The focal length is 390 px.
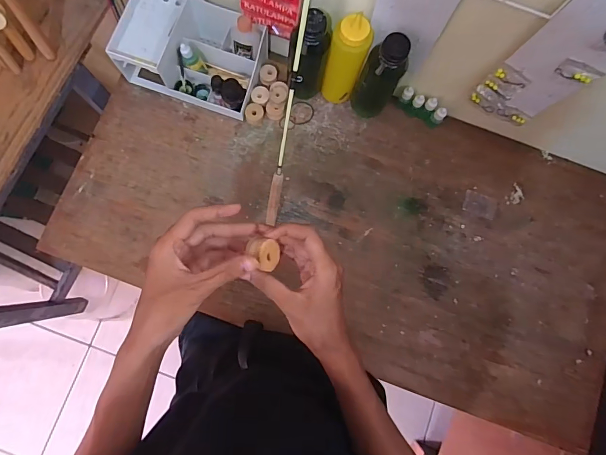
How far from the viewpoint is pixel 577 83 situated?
0.508 meters

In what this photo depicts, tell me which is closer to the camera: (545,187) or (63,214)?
(63,214)

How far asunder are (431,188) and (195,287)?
504 mm

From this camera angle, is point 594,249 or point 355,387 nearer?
point 355,387

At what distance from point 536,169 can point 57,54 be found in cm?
86.0

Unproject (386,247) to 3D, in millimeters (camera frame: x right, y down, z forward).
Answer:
(148, 34, 697)

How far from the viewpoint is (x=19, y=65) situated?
60.3 cm

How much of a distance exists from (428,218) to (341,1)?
15.20 inches

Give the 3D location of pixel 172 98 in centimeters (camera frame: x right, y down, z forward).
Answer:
(-24.4, -24.2, 70.9)

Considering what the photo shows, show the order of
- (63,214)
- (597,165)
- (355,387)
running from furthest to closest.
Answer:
(597,165)
(63,214)
(355,387)

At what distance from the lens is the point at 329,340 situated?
383 mm

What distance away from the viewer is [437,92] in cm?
67.8

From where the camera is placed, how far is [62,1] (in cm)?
62.7

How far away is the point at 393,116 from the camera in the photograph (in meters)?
0.727

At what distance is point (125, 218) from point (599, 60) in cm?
71.5

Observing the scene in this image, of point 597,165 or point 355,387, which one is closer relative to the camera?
point 355,387

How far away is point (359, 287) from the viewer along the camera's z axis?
689 mm

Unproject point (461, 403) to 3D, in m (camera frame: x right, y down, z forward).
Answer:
(0.267, 0.295, 0.674)

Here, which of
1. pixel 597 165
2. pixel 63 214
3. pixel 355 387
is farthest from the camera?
pixel 597 165

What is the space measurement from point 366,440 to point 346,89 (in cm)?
54.3

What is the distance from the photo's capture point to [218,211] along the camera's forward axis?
382 mm

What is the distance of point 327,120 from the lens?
0.719 meters

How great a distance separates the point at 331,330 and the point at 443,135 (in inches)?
19.40
